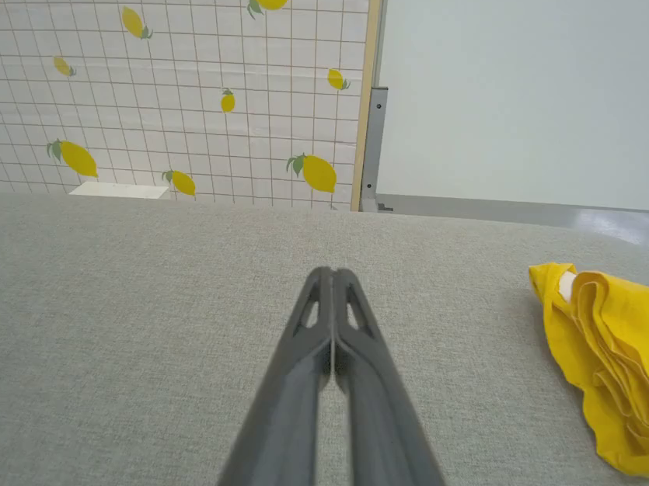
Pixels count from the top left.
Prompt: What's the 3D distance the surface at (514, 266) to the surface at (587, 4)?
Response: 859 millimetres

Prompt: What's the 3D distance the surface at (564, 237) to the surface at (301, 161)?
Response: 600 millimetres

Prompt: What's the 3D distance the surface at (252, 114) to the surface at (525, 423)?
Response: 780 millimetres

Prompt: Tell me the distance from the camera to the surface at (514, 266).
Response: 340 millimetres

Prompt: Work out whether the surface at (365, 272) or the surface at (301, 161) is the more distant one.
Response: the surface at (301, 161)

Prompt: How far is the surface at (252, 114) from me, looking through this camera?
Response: 836 millimetres

